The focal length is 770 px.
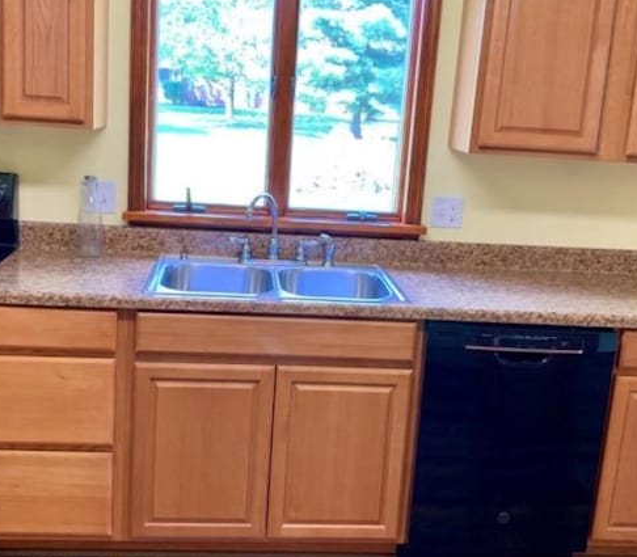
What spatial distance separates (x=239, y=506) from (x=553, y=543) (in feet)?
3.32

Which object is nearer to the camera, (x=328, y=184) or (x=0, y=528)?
(x=0, y=528)

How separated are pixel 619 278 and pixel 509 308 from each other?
789 millimetres

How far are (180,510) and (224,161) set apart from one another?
1.21 meters

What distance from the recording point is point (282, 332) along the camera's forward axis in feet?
7.37

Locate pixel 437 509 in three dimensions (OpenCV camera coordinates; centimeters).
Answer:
(37, 72, 243)

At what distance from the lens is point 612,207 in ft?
9.42

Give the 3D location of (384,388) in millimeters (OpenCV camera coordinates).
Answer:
(198, 331, 2327)

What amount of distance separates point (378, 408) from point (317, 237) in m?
0.71

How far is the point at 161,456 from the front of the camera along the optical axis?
2.31 metres

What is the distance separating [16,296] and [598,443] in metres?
1.79

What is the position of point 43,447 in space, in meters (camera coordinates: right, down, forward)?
(-0.81, 0.50, 2.26)

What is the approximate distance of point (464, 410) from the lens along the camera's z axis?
235 centimetres

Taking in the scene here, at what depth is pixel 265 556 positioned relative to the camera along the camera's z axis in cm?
251

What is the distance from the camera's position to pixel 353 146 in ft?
9.25

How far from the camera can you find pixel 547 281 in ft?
8.91

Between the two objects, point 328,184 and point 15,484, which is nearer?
point 15,484

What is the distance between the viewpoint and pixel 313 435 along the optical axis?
2.34m

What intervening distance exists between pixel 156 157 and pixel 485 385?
1.38 metres

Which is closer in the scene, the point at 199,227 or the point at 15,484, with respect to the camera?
the point at 15,484

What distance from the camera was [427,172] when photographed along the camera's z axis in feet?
9.15
